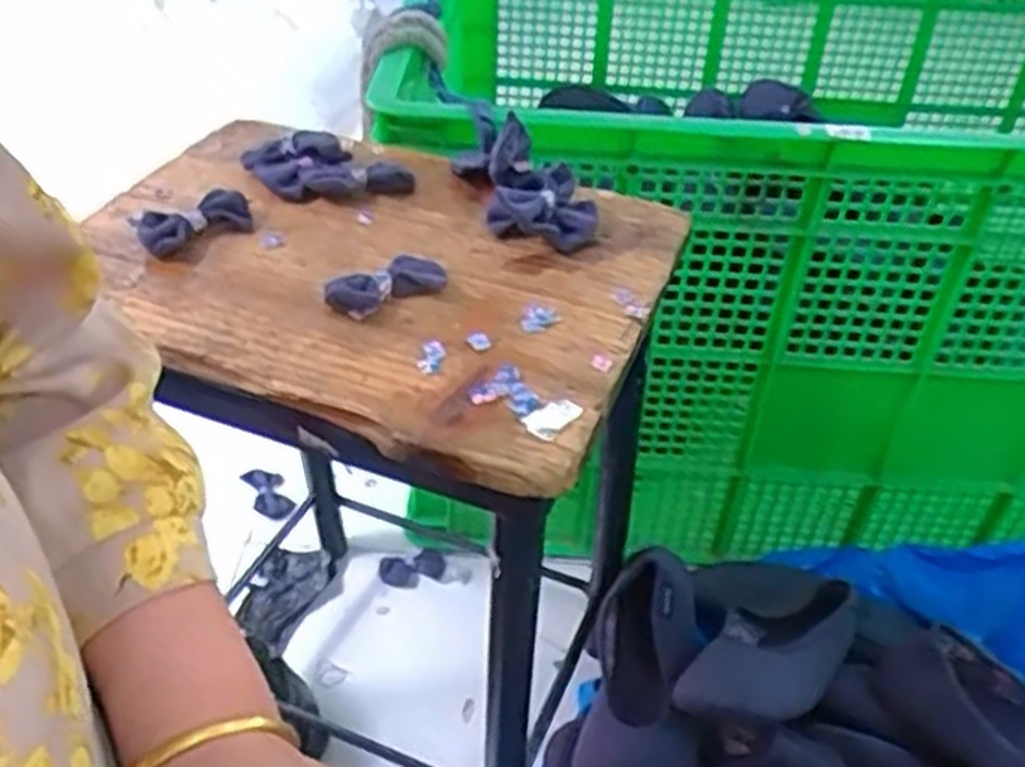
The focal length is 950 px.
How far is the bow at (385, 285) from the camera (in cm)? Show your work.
Edges: (328, 306), (441, 266)
True span ≈ 7.3 cm
Apparent span = √((441 − 328)² + (306 − 266)²) = 120 px
Distance from the camera = focal length × true span / apparent span = 950 × 7.3 / 120 = 57.8 cm
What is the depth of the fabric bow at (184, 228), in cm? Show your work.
Edges: (138, 239), (249, 205)
True span ≈ 7.7 cm
Apparent span = √((249 − 138)² + (239 − 205)²) = 116 px
Distance from the camera = focal length × true span / apparent span = 950 × 7.7 / 116 = 63.1 cm
